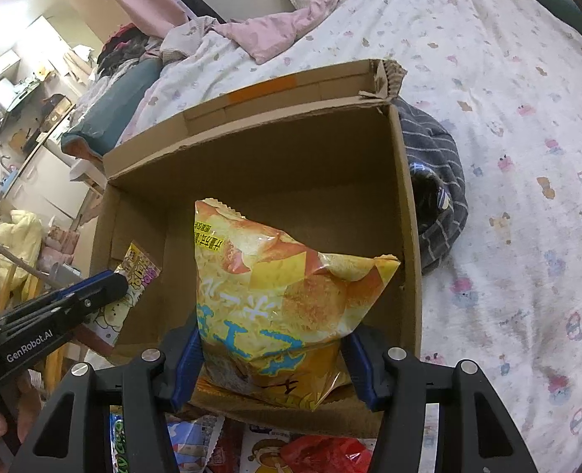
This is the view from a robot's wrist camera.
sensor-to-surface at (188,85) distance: 494 millimetres
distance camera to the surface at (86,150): 378 millimetres
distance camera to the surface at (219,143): 174 millimetres
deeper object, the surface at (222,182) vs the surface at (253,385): the surface at (222,182)
